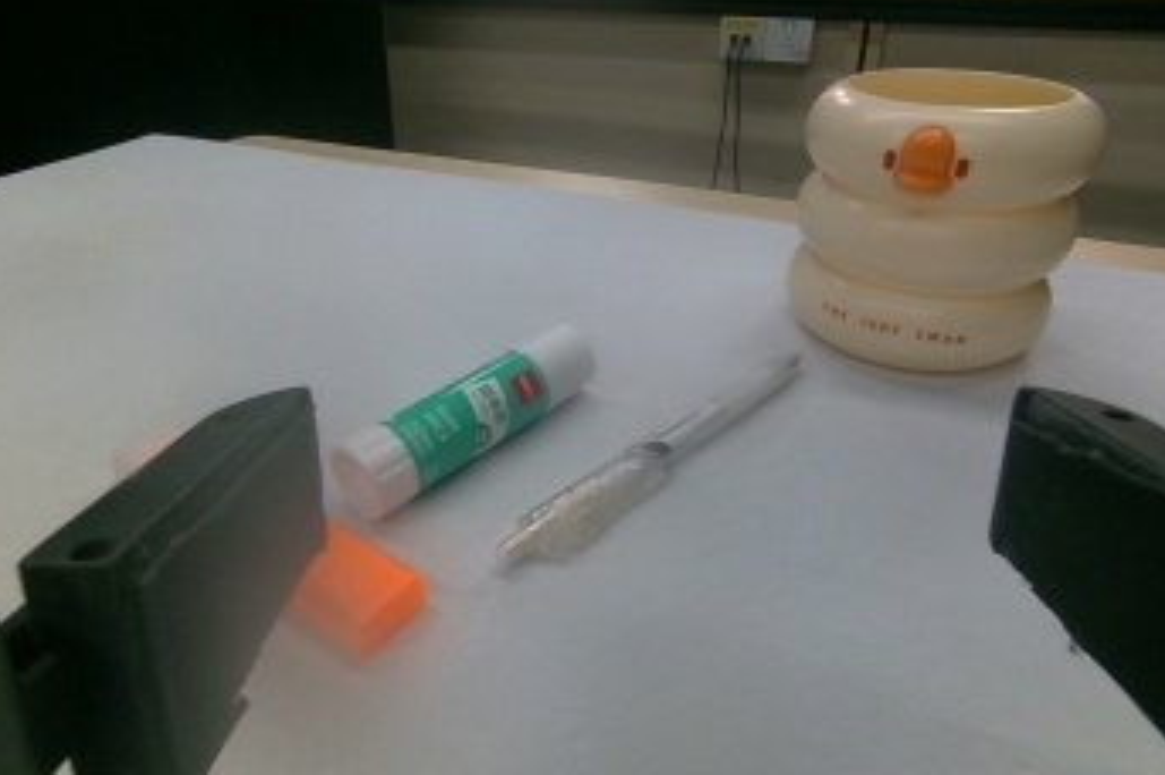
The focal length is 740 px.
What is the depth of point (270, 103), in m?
1.24
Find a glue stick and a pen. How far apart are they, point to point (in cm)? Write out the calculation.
Glue stick: pixel (402, 453), depth ≈ 21.5 cm
Pen: pixel (562, 525), depth ≈ 21.6 cm
Gap across the image ≈ 5.1 cm
Depth gap = 21.6 - 21.5 = 0.1 cm
Total distance = √(gap across the image² + depth gap²) = √(5.1² + 0.1²) = 5.1 cm
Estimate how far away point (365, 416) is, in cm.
26.8
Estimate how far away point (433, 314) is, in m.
0.34
